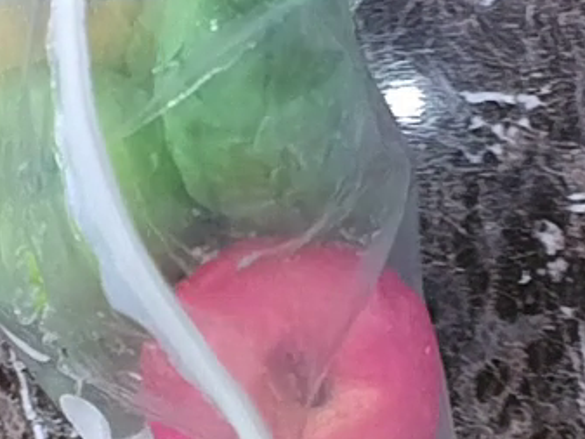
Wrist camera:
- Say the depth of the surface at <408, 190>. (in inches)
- 10.5 in
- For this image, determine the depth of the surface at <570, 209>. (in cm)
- 25.4 cm
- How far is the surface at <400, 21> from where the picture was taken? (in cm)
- 28.7 cm
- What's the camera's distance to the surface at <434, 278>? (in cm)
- 25.7 cm
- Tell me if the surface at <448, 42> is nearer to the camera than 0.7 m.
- Yes
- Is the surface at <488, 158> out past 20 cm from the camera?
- Yes
